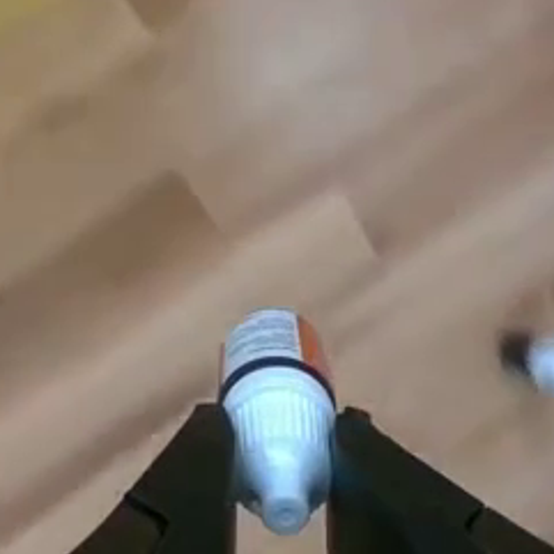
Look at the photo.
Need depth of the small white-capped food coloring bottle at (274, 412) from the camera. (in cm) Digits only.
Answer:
10.0
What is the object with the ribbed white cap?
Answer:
A small bottle
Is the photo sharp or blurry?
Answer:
Rather blurry
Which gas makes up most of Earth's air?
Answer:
Nitrogen
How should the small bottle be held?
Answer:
Gently, without squeezing too hard
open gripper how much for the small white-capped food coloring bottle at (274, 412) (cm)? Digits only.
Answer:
1.4
